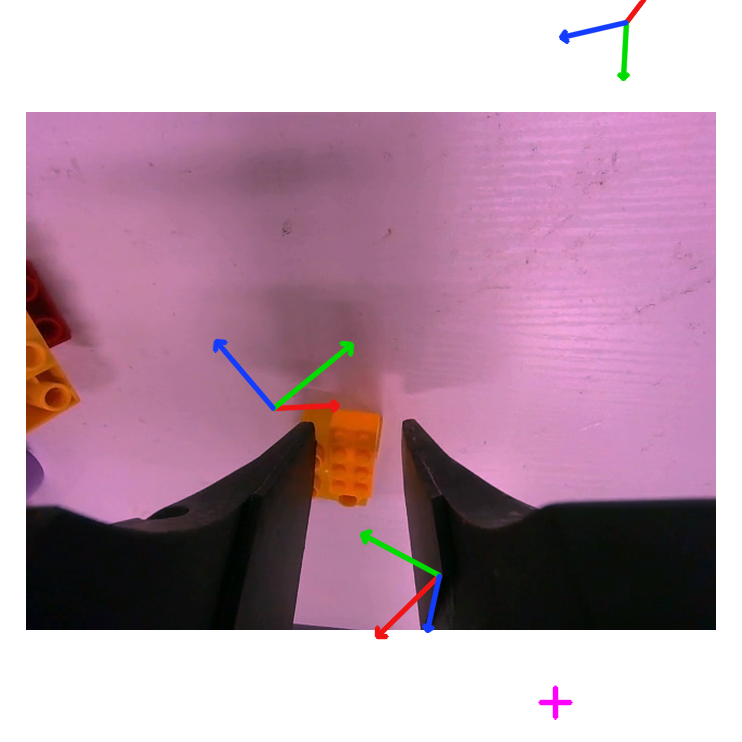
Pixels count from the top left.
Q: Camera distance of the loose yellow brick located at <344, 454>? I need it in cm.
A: 16
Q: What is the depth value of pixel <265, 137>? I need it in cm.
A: 12
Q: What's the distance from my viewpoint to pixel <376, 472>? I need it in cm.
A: 19
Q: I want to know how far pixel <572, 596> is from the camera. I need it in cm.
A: 3
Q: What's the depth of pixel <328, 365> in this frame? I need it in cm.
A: 16
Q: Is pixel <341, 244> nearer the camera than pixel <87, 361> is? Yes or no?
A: yes
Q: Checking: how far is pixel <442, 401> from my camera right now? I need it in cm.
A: 17
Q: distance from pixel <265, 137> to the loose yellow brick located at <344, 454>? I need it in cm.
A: 11
